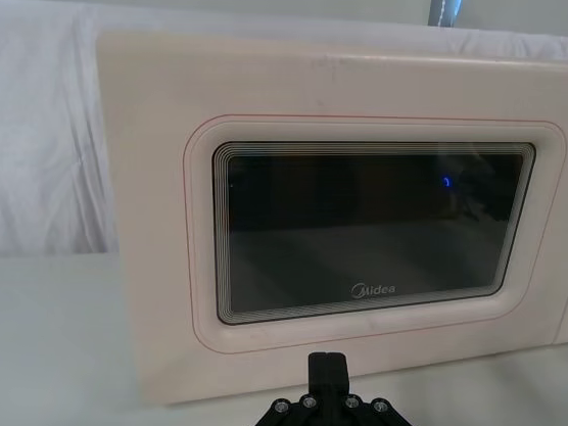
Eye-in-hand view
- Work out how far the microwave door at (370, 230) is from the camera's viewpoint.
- Close to 27.6 cm.
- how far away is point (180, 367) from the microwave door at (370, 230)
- Somewhere around 15.8 cm.
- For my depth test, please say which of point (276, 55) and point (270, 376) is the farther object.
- Point (270, 376) is further away.
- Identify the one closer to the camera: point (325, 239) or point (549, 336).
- Point (325, 239), I think.
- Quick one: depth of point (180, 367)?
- I'd say 27.3 cm.
